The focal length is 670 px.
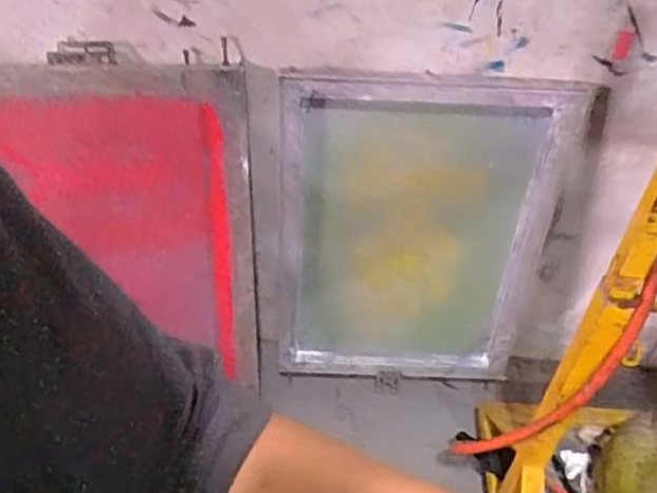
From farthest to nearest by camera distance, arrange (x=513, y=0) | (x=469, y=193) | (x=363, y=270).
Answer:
1. (x=363, y=270)
2. (x=469, y=193)
3. (x=513, y=0)

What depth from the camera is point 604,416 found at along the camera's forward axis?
1258 mm

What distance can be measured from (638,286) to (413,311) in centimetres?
60.7

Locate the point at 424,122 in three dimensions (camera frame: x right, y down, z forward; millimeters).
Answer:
(146, -189, 1025)

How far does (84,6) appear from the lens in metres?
0.966

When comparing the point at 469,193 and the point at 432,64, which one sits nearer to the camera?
the point at 432,64

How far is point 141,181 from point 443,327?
631 mm

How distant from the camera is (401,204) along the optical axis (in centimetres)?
114.3

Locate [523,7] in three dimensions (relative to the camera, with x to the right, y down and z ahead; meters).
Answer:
(0.265, -0.325, 0.919)

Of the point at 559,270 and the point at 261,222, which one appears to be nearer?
the point at 261,222

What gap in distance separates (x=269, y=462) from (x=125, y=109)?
871mm

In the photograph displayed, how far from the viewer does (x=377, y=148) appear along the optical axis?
42.05 inches

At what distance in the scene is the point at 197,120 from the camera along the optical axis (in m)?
1.057

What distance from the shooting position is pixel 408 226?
1.173 meters

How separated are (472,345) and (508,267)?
0.198 m

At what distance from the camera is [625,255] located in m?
0.702

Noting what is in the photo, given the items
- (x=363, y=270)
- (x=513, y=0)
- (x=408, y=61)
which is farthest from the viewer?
(x=363, y=270)

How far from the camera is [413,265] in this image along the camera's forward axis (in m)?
1.228

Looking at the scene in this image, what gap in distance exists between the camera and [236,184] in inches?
44.14

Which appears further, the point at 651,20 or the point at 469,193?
the point at 469,193

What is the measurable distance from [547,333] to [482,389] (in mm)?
180

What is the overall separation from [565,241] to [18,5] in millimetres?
977

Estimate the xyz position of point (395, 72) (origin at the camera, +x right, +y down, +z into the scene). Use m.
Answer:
(0.099, -0.258, 1.000)
